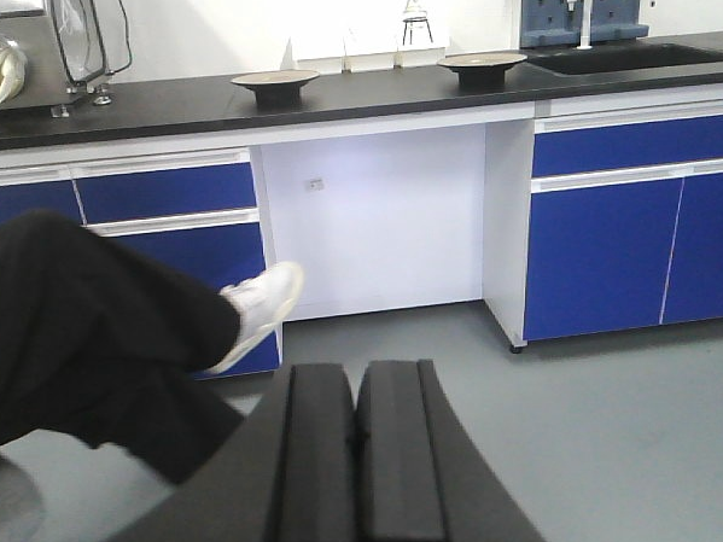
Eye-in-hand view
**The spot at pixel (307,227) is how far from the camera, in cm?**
~179.7cm

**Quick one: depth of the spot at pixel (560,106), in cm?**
~136.0cm

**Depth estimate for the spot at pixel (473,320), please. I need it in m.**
~1.892m

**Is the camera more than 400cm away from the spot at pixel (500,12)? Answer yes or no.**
No

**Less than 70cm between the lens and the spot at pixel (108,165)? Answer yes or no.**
No

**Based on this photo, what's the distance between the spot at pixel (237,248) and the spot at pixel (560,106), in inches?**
~32.2in

